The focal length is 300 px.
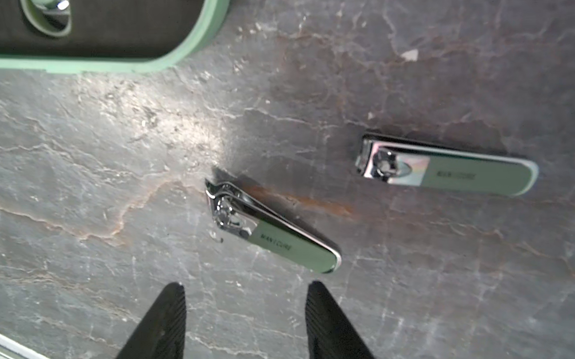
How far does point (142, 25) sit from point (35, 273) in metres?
0.133

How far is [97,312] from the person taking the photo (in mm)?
149

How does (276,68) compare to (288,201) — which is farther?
(288,201)

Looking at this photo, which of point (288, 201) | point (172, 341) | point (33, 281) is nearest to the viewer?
point (172, 341)

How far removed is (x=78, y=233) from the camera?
0.421ft

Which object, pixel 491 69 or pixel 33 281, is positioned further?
pixel 33 281

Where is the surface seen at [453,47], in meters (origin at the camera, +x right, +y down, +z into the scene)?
(0.050, -0.038, 0.096)

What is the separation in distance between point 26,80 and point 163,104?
0.055m

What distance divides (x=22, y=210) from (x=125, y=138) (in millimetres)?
66

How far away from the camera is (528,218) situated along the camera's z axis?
122 millimetres

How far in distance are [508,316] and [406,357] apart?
0.143 ft

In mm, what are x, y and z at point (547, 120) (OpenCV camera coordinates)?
(82, -19, 106)

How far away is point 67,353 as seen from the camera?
0.163 meters

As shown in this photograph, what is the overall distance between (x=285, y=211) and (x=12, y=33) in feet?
0.371

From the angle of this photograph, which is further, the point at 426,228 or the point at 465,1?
the point at 426,228

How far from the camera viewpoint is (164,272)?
0.136 metres

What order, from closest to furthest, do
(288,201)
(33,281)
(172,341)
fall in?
(172,341) < (288,201) < (33,281)

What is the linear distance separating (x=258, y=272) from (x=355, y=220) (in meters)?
0.047

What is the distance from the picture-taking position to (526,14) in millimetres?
93

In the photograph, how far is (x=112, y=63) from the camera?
84mm

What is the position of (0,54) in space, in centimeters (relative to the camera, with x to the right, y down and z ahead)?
(-9.7, -3.9, 8.4)

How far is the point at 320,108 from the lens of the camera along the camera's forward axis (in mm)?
104

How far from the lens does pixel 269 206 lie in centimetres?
12.1
